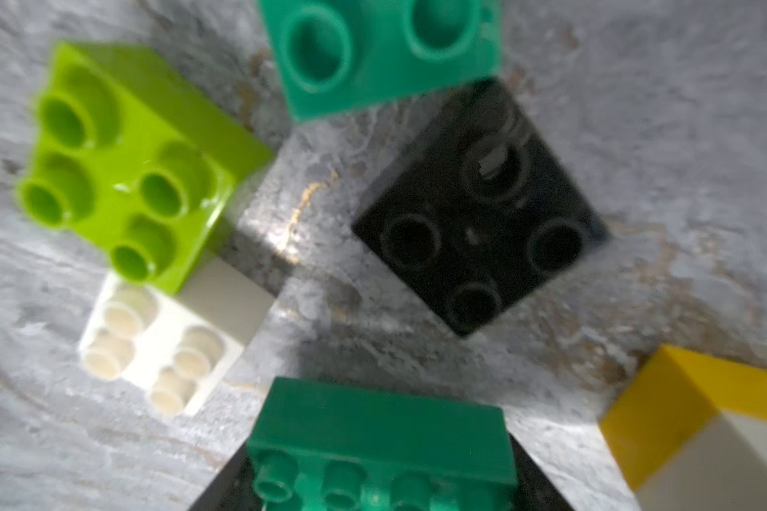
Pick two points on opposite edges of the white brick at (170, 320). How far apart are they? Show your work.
True size ≈ 3.6 cm
Edge pixels: (134, 385), (206, 259)
Size in pixels = sqrt((206 - 134)^2 + (385 - 259)^2) = 145 px
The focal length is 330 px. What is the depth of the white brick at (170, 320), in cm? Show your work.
Depth = focal length * true size / size in pixels = 330 * 3.6 / 145 = 8.2 cm
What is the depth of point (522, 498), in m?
0.075
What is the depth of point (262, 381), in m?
0.108
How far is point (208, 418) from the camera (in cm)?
11.9
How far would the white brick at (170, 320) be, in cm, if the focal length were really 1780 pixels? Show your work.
Depth = focal length * true size / size in pixels = 1780 * 3.6 / 145 = 44.2 cm
